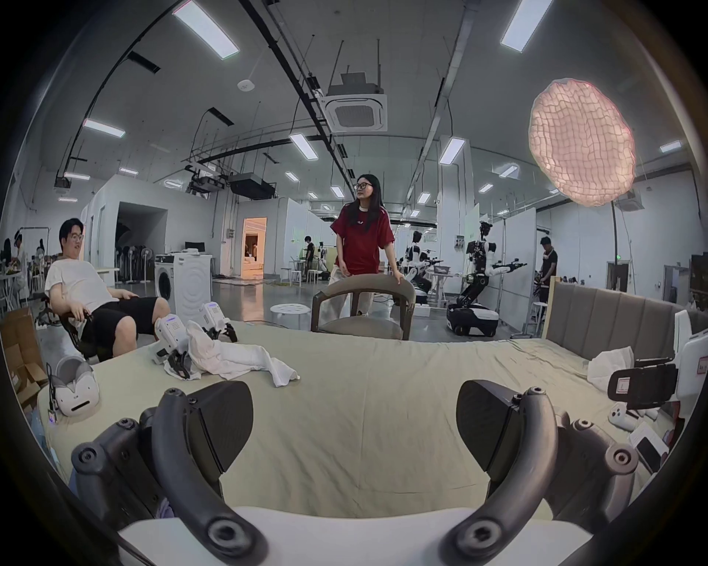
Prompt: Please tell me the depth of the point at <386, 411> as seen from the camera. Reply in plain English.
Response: Approximately 460 mm.

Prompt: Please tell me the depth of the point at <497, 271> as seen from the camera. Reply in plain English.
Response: Approximately 2240 mm.

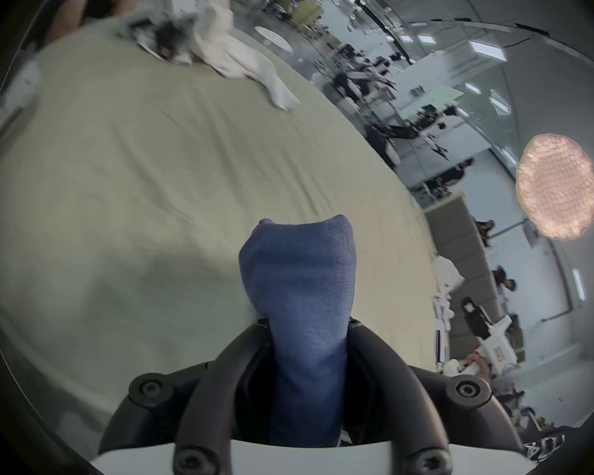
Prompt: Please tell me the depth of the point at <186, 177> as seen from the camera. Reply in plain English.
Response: Approximately 228 mm.

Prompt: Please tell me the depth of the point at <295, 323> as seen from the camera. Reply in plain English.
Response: Approximately 83 mm.

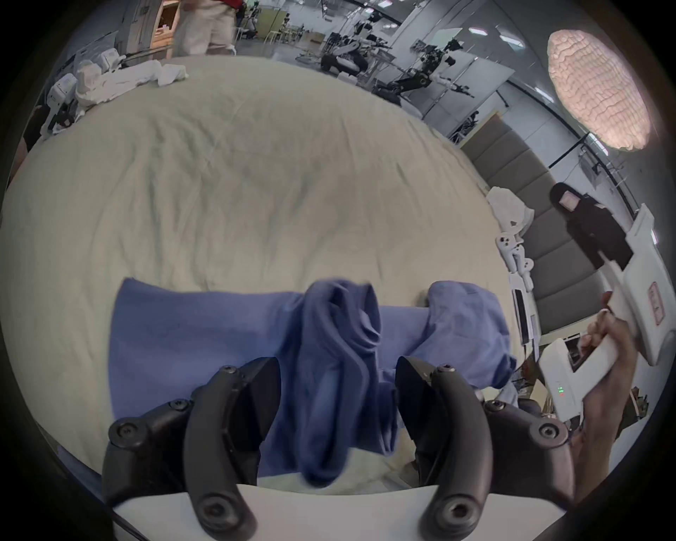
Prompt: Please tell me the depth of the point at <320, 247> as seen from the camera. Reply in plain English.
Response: Approximately 190 mm.

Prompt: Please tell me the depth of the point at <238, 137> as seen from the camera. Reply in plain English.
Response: Approximately 194 mm.

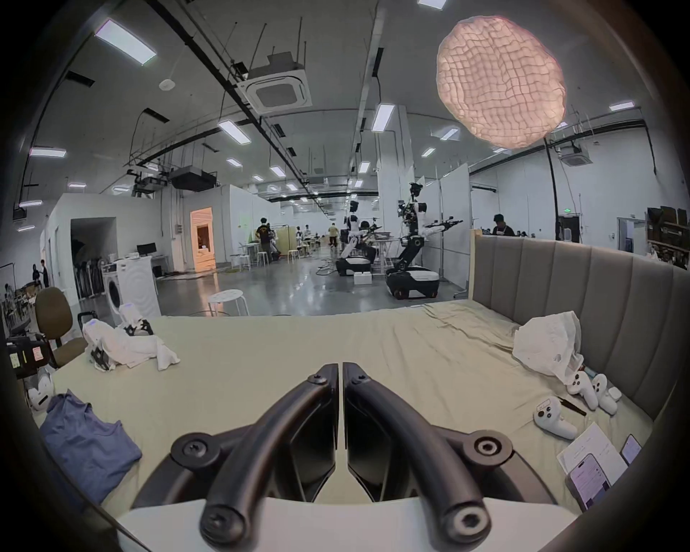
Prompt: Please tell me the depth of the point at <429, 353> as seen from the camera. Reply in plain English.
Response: Approximately 574 mm.

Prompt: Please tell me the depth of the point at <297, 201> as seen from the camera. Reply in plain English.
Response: Approximately 6776 mm.

